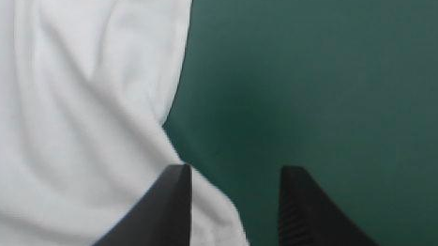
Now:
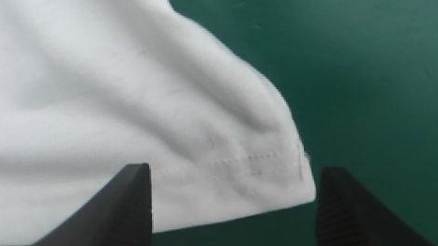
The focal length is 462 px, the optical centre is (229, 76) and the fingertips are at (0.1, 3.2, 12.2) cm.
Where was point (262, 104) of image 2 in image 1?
[223, 209]
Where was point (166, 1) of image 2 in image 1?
[176, 154]
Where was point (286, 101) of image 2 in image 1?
[237, 209]
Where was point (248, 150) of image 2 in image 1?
[215, 236]
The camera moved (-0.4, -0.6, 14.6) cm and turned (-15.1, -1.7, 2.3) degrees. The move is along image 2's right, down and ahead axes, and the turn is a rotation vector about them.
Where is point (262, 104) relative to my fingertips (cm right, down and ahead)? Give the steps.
Same point in image 1: (223, 209)
Lens distortion: small
Corrected for the turn = (223, 209) rotated by (15.1, 1.7, -2.3) degrees = (239, 84)
Disparity in x = 239 - 262 = -23 px
Pixels from centre = 239 - 229 = 10 px
Depth = (focal length × move right - pixels from centre × move ahead) / disparity = (462 × (-0.4) - 10 × 14.6) / (-23) = (-184.8 - 146) / (-23) = -330.8 / (-23) = 14.4 cm
Right of the camera = (x - centre x) × depth / focal length = (262 - 229) × 14.4 / 462 = 1.0 cm
Down from the camera = (y - centre y) × depth / focal length = (104 - 76) × 14.4 / 462 = 0.9 cm
Offset = (right, down, depth) - fingertips = (1.0, 0.9, 14.4) - (0.1, 3.2, 12.2) = (0.9, -2.3, 2.2) cm
If I closed now, would that point be between the fingertips? no
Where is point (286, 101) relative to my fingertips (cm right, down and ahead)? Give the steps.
Same point in image 1: (237, 209)
Lens distortion: small
Corrected for the turn = (237, 209) rotated by (15.1, 1.7, -2.3) degrees = (253, 83)
Disparity in x = 253 - 286 = -33 px
Pixels from centre = 253 - 229 = 24 px
Depth = (focal length × move right - pixels from centre × move ahead) / disparity = (462 × (-0.4) - 24 × 14.6) / (-33) = (-184.8 - 350.4) / (-33) = -535.2 / (-33) = 16.2 cm
Right of the camera = (x - centre x) × depth / focal length = (286 - 229) × 16.2 / 462 = 2.0 cm
Down from the camera = (y - centre y) × depth / focal length = (101 - 76) × 16.2 / 462 = 0.9 cm
Offset = (right, down, depth) - fingertips = (2.0, 0.9, 16.2) - (0.1, 3.2, 12.2) = (1.9, -2.3, 4.0) cm
If I closed now, would that point be between the fingertips? no
